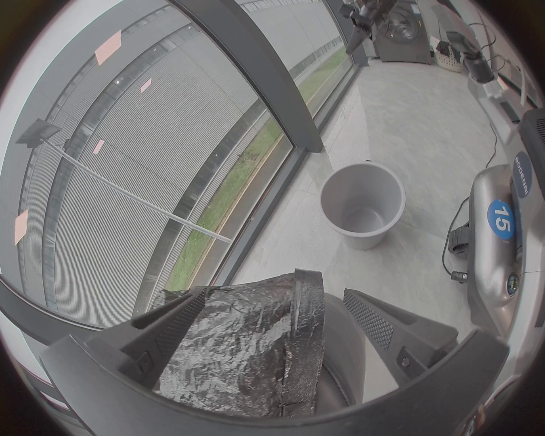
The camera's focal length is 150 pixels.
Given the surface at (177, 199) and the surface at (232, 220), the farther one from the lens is the surface at (232, 220).
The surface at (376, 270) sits 0.431 meters from the camera.
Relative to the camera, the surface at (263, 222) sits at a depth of 0.774 meters.
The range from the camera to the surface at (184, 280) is 0.647 meters.
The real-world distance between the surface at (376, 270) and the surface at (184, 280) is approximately 0.847 meters.
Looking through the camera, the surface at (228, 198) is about 0.684 meters away.
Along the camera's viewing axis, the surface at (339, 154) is 0.712 meters out.
